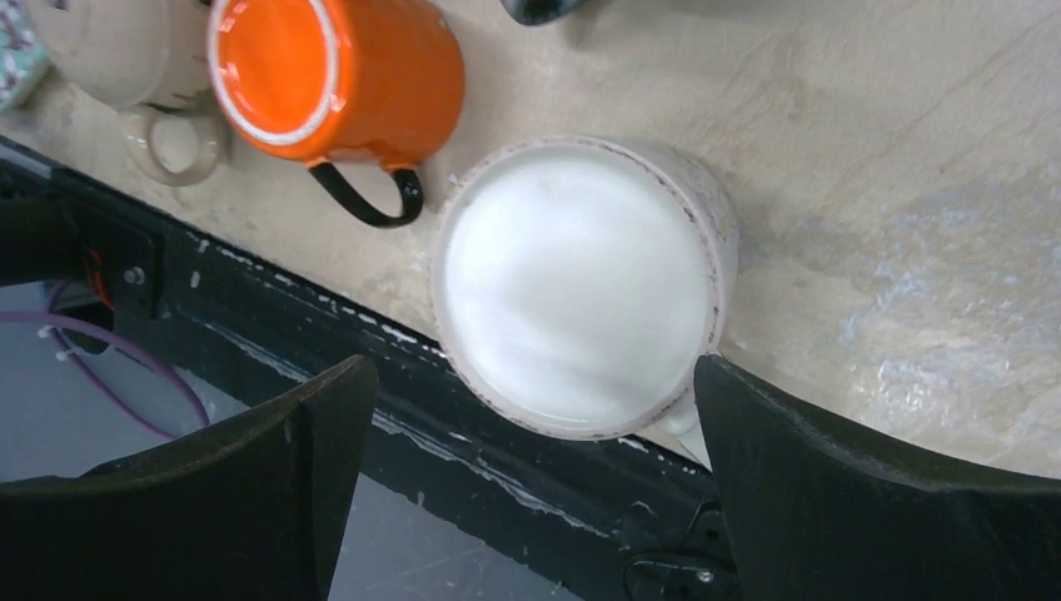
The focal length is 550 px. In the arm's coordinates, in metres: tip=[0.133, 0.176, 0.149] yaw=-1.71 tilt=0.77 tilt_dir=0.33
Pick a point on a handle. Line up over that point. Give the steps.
Handle: at (325, 174)
Going straight down, the gripper lands at: (573, 336)
Error right in the picture: about -0.129 m
Error up in the picture: about 0.053 m
Picture right, in the arm's axes = (cos(yaw), sin(yaw)) = (cos(-1.71), sin(-1.71)) = (-0.139, -0.990)
Picture up, in the arm's axes = (-sin(yaw), cos(yaw)) = (0.990, -0.139)
Move = error right * picture right + error up * picture up = -0.129 * (-0.139, -0.990) + 0.053 * (0.990, -0.139) = (0.070, 0.120) m
Goal = tip + move = (0.133, 0.176) + (0.070, 0.120) = (0.203, 0.296) m
Distance to move = sqrt(0.070^2 + 0.120^2) = 0.139 m
Lined up before the move (within 0.02 m)? 0.139 >= 0.02, so no
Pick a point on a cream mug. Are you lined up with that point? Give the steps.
Cream mug: at (126, 44)
Going straight down, the gripper lands at: (573, 336)
Error right in the picture: about -0.236 m
Error up in the picture: about 0.115 m
Picture right, in the arm's axes = (cos(yaw), sin(yaw)) = (cos(-1.71), sin(-1.71)) = (-0.139, -0.990)
Picture up, in the arm's axes = (-sin(yaw), cos(yaw)) = (0.990, -0.139)
Move = error right * picture right + error up * picture up = -0.236 * (-0.139, -0.990) + 0.115 * (0.990, -0.139) = (0.147, 0.218) m
Goal = tip + move = (0.133, 0.176) + (0.147, 0.218) = (0.280, 0.394) m
Distance to move = sqrt(0.147^2 + 0.218^2) = 0.263 m
Lined up (within 0.02 m)? 0.263 >= 0.02, so no
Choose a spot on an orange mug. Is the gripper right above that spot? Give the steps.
Orange mug: at (337, 71)
Going straight down, the gripper lands at: (573, 336)
Error right in the picture: about -0.107 m
Error up in the picture: about 0.092 m
Picture right, in the arm's axes = (cos(yaw), sin(yaw)) = (cos(-1.71), sin(-1.71)) = (-0.139, -0.990)
Picture up, in the arm's axes = (-sin(yaw), cos(yaw)) = (0.990, -0.139)
Move = error right * picture right + error up * picture up = -0.107 * (-0.139, -0.990) + 0.092 * (0.990, -0.139) = (0.106, 0.093) m
Goal = tip + move = (0.133, 0.176) + (0.106, 0.093) = (0.239, 0.269) m
Distance to move = sqrt(0.106^2 + 0.093^2) = 0.141 m
Lined up (within 0.02 m)? 0.141 >= 0.02, so no
